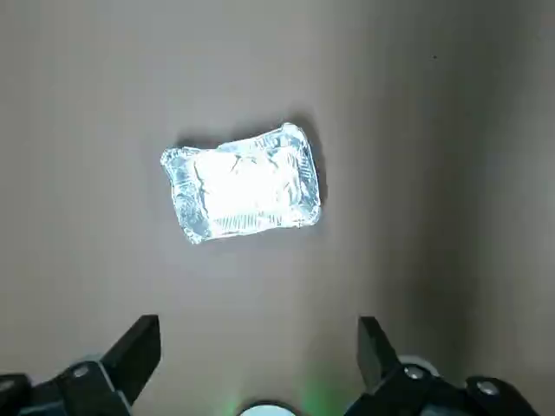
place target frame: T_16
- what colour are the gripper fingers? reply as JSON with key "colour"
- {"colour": "black"}
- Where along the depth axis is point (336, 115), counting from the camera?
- 0.518 m
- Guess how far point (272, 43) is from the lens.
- 0.493 m
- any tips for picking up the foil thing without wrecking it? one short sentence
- Grip it gently by the edges, since thin foil crumples easily.
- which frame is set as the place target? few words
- T_16
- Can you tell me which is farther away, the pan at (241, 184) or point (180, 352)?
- point (180, 352)
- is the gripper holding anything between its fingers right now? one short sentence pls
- No, there's nothing between the fingers.
